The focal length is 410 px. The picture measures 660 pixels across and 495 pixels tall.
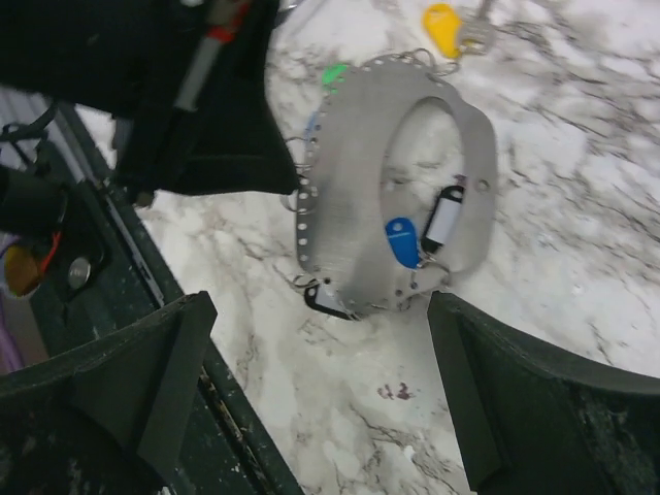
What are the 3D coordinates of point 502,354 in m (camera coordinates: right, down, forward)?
(0.036, 0.022, 0.086)

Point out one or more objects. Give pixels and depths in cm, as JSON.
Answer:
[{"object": "yellow key", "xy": [443, 26], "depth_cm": 28.2}]

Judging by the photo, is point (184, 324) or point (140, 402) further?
point (184, 324)

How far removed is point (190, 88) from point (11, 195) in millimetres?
327

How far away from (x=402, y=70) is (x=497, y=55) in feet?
0.20

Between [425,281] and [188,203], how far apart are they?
0.22m

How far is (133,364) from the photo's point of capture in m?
0.09

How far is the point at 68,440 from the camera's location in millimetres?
71

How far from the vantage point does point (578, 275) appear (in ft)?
0.72

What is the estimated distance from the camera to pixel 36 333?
396 mm

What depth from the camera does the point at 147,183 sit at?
16.2 centimetres

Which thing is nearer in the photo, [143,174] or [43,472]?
[43,472]

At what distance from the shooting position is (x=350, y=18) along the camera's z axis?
31.9cm

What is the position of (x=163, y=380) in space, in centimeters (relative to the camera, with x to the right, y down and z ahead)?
(-4.6, 3.5, 11.0)

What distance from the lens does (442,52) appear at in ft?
0.91

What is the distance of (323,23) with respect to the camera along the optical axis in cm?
32.9

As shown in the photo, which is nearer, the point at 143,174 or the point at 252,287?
the point at 143,174

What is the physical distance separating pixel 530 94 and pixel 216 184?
197 millimetres
